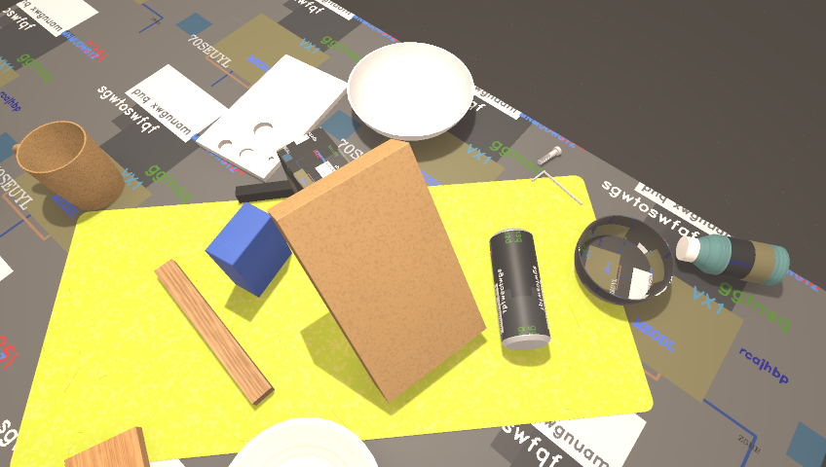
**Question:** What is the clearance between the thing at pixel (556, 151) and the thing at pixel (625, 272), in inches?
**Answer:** 5

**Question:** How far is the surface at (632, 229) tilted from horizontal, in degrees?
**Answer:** 81

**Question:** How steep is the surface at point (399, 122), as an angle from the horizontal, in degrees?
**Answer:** 1

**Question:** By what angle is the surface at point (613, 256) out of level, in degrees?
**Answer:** 0

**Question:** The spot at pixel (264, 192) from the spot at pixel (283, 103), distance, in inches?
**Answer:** 6

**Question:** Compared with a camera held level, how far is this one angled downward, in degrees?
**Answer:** 62

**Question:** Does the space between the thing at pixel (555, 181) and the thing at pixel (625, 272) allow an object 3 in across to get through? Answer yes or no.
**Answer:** no

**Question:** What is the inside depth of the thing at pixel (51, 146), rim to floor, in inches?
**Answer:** 4

